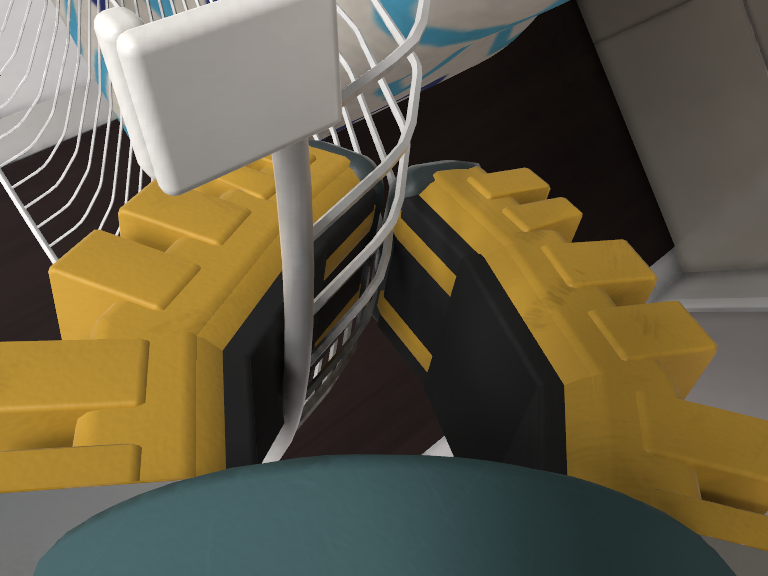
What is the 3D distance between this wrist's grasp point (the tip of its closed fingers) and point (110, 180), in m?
0.64

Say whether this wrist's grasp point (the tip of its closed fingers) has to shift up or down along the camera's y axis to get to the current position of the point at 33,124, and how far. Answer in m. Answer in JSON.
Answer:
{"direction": "up", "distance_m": 0.151}

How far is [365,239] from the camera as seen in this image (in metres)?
0.11

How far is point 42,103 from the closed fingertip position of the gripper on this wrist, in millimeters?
658

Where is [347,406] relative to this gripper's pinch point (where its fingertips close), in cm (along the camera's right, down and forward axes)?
(-4.1, 14.2, 68.4)

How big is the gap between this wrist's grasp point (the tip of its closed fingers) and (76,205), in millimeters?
630

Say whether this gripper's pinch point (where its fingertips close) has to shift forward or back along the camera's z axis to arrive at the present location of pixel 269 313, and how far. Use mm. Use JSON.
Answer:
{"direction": "back", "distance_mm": 35}

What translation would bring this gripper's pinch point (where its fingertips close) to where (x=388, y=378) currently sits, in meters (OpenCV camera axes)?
(0.007, 0.113, 0.712)

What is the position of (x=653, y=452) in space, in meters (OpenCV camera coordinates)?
(0.028, 0.017, 0.073)

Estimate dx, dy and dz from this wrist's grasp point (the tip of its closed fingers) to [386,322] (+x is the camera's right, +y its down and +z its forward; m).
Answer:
(0.002, 0.011, 0.004)

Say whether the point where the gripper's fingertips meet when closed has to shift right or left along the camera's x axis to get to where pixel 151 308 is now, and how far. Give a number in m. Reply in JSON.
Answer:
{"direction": "left", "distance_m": 0.025}

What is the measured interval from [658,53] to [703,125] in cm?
11.6

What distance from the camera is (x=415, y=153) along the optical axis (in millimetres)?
860

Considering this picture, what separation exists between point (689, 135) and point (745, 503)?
100.7 centimetres

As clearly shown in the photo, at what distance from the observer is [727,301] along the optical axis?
95.2cm

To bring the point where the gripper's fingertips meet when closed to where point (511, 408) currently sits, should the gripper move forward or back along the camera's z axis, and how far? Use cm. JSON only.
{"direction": "back", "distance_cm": 3.0}

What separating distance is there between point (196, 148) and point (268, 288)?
41 millimetres

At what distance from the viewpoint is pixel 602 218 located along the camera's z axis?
1.01m

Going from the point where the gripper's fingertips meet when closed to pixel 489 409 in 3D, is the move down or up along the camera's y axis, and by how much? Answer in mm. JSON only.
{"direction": "down", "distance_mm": 21}

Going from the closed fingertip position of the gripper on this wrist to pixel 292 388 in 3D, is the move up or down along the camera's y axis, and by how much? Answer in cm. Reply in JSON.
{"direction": "down", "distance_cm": 1.8}
